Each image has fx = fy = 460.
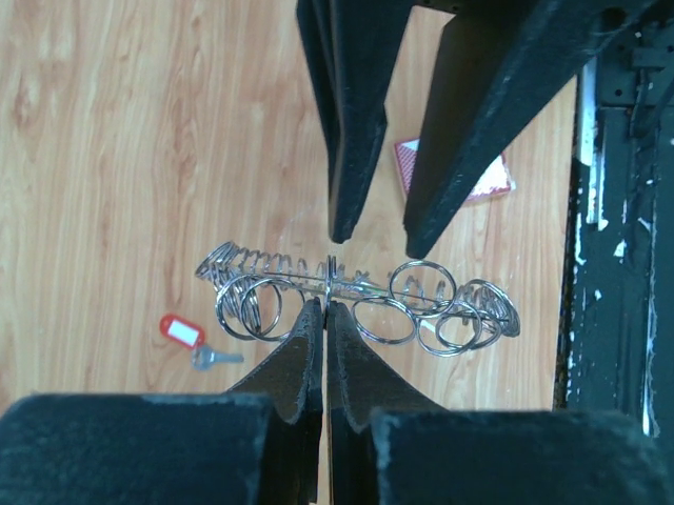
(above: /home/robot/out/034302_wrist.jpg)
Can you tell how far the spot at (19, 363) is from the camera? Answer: 46.0 centimeters
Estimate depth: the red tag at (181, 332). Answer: 43.8 centimeters
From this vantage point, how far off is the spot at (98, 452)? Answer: 3.1 centimeters
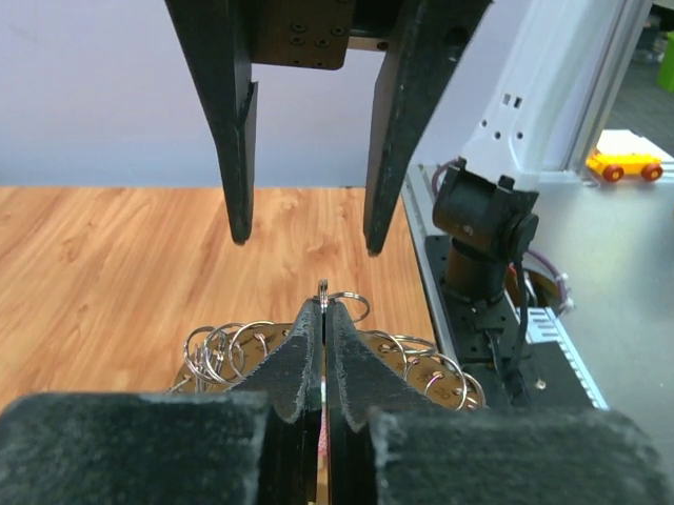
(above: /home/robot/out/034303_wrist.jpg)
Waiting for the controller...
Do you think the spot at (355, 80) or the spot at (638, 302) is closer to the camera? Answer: the spot at (638, 302)
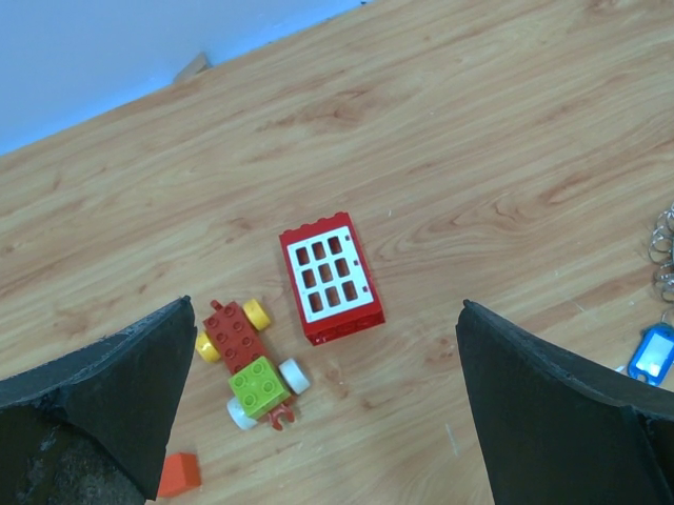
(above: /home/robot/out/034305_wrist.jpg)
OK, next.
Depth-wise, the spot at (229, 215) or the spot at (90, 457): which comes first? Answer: the spot at (90, 457)
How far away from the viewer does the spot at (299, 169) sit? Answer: 46.9 centimeters
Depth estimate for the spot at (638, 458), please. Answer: 6.4 centimeters
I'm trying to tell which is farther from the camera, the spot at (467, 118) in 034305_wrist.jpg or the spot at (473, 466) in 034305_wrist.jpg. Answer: the spot at (467, 118) in 034305_wrist.jpg
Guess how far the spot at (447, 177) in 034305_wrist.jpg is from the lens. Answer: 43.3 centimeters
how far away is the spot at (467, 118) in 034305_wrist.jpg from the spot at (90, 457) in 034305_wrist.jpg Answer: 45.0 centimeters
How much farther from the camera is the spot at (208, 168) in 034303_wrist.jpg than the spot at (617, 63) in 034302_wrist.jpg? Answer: 34.6 centimeters
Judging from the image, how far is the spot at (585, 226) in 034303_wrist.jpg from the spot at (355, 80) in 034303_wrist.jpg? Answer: 38.4 centimeters
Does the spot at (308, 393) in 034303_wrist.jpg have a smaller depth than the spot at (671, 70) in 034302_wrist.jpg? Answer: yes
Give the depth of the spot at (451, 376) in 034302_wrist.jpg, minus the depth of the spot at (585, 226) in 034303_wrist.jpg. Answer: -20.9 centimeters
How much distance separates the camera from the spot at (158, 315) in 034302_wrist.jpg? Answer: 44.6 centimeters
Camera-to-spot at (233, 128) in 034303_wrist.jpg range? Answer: 14.5 centimeters
